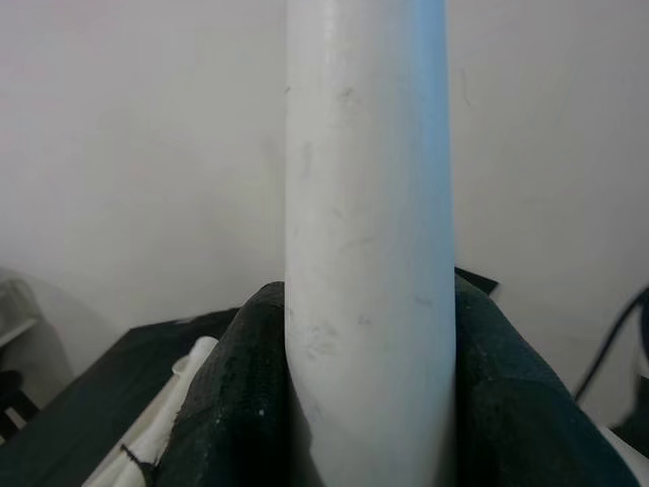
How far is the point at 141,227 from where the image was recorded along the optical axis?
836mm

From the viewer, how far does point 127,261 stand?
0.880 m

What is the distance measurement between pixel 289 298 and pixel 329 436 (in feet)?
0.070

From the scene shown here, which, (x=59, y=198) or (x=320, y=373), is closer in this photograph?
(x=320, y=373)

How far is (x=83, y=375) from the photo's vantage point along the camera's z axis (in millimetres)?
898

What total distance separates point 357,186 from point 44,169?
966 millimetres

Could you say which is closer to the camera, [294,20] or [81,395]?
[294,20]

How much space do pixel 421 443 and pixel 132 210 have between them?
0.867 metres

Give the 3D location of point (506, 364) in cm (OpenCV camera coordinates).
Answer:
(2.6, 1.7, 6.0)

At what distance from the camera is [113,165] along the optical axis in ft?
2.623

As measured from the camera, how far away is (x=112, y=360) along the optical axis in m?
0.916

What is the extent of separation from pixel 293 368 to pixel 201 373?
1.4cm

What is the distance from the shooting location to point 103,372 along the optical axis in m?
0.879

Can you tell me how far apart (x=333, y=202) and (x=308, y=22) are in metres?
0.028

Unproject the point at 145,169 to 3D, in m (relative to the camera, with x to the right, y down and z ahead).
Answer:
(-0.348, -0.146, 0.791)

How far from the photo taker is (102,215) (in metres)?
0.837

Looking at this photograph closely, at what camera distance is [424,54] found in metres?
0.062

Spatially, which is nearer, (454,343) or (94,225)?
(454,343)

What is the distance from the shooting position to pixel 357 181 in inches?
2.37

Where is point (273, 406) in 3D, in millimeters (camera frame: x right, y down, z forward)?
(-8, 23, 59)

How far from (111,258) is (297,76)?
938 mm
